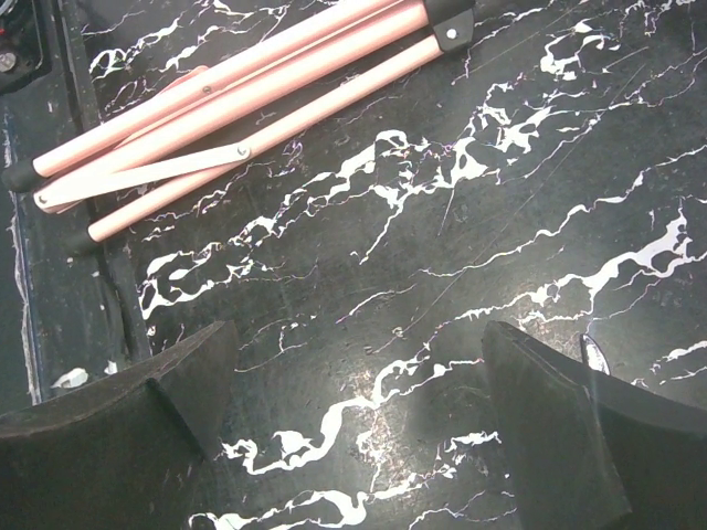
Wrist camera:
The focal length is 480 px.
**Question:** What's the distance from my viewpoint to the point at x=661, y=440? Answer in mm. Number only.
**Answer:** 63

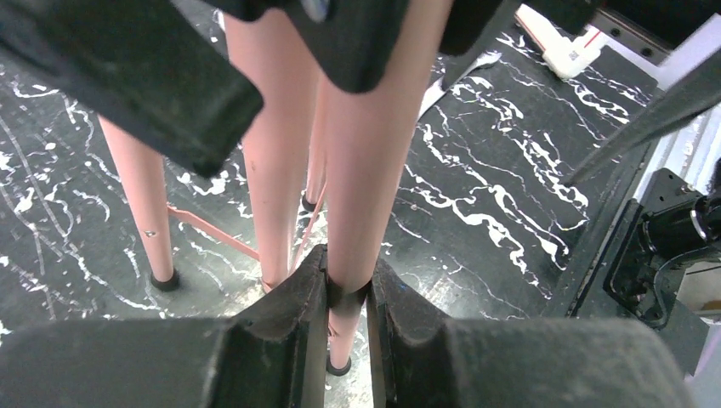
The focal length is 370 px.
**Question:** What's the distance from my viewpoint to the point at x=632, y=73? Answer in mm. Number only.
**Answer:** 520

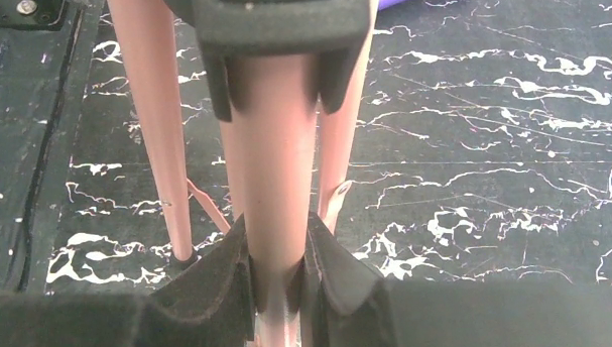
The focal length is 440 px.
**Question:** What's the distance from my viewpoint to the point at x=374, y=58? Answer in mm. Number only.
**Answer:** 459

